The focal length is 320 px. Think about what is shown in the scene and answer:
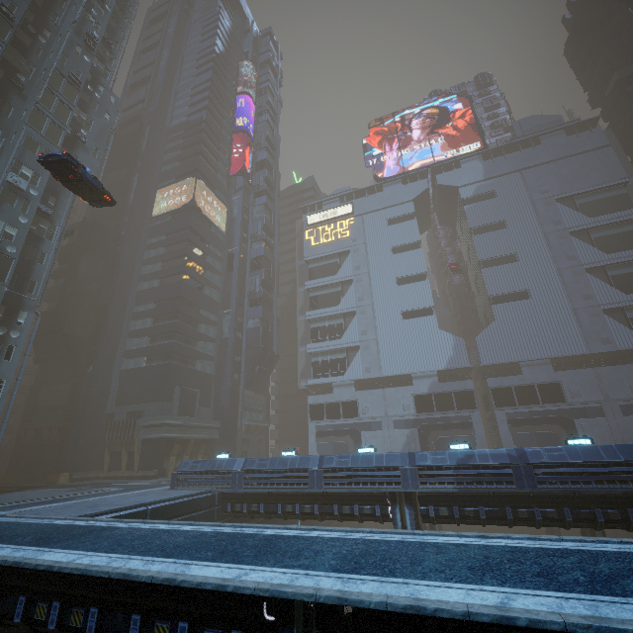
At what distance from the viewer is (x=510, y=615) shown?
467cm

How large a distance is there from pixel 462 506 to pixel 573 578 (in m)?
14.5

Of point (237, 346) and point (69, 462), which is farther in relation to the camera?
point (237, 346)

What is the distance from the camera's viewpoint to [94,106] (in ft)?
122

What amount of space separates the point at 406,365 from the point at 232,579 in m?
42.7

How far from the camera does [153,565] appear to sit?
754 centimetres

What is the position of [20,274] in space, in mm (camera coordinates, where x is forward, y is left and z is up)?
(27141, 25402, 3605)

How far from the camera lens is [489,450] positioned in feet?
60.5

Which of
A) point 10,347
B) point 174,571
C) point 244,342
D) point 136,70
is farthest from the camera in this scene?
point 136,70

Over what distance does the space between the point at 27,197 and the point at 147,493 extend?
26.7 m

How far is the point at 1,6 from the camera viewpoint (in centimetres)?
2767

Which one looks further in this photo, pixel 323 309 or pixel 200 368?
pixel 323 309

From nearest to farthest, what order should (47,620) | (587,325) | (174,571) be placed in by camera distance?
(174,571)
(47,620)
(587,325)

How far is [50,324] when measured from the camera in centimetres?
4094

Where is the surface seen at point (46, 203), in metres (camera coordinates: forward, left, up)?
(30.19, 25.71, 10.80)

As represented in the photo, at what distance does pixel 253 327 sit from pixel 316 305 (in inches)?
465

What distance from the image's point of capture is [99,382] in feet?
133

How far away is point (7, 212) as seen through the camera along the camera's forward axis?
25750 mm

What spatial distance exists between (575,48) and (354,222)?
50111 millimetres

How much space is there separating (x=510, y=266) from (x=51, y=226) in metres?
55.9

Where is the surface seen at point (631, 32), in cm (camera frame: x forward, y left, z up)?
(4997, -4973, 4489)

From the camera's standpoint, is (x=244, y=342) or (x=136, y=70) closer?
(x=244, y=342)

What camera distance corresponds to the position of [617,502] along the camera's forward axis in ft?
51.5
